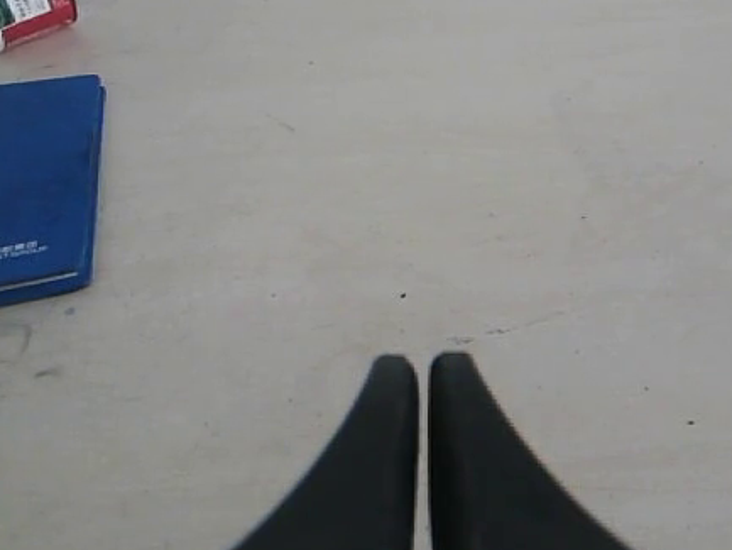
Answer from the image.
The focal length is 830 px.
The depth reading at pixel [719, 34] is 522 mm.
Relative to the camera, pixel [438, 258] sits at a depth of 387 mm.
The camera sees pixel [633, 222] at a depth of 393 mm.
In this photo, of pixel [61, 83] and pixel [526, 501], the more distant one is pixel [61, 83].
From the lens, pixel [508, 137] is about 455 mm away.
